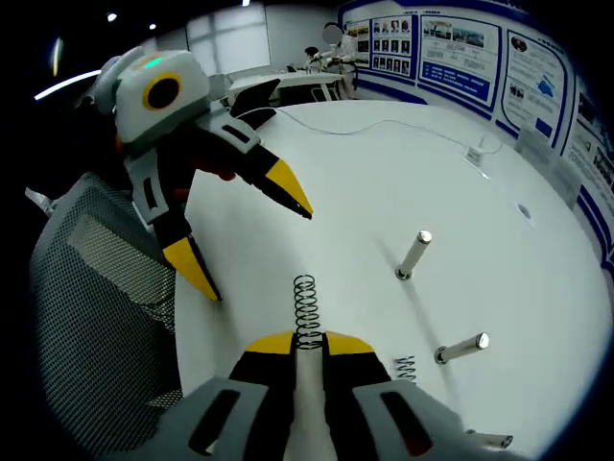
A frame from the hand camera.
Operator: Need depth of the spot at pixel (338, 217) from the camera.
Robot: 23.4 cm
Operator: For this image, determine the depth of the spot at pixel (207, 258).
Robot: 20.5 cm
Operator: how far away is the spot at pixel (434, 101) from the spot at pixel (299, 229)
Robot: 278.4 cm
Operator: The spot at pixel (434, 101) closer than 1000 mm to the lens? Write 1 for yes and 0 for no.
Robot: 0
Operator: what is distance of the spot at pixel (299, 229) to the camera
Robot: 22.5 cm
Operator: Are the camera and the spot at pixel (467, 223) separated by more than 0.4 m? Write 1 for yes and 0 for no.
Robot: 0
